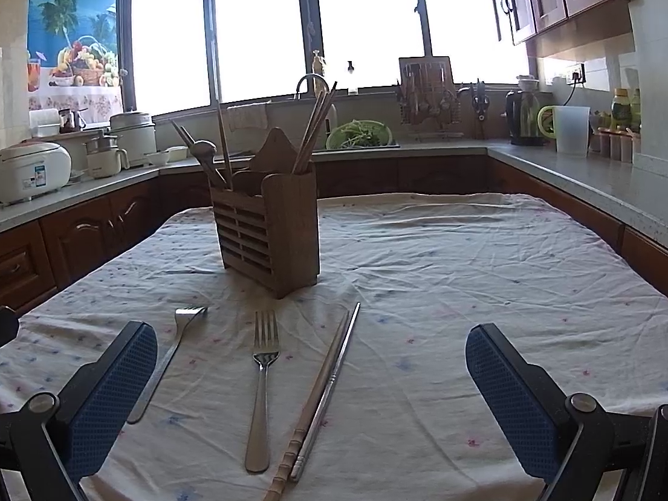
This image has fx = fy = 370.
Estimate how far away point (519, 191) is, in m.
0.968
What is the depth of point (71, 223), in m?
1.094
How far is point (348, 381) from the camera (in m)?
0.261
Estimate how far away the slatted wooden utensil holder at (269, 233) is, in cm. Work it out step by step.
Physical span: about 13.1 cm
Edge pixels: (262, 179), (277, 296)
Apparent span = sqrt((277 - 262)^2 + (296 - 179)^2) = 118 px
Depth = focal length * physical span / apparent span = 370 * 13.1 / 118 = 41.1 cm
